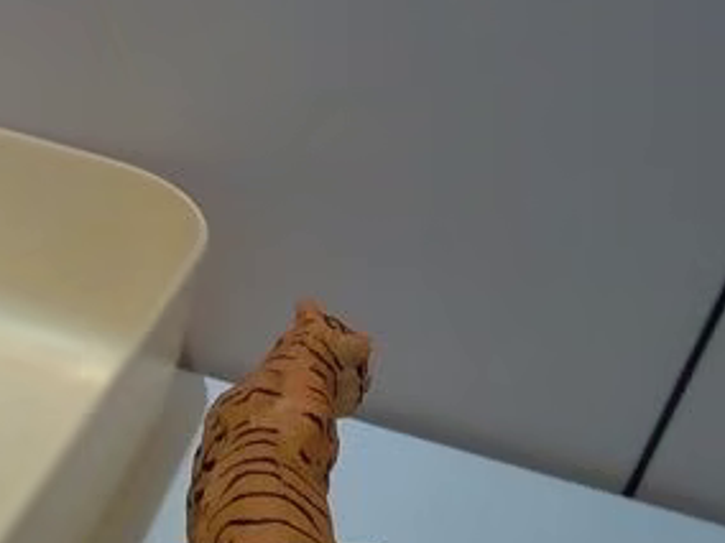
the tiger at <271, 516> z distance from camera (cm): 16
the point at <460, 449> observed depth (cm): 40
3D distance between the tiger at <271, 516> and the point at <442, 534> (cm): 20
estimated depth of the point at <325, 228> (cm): 37
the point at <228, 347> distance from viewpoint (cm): 40
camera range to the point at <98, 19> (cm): 35
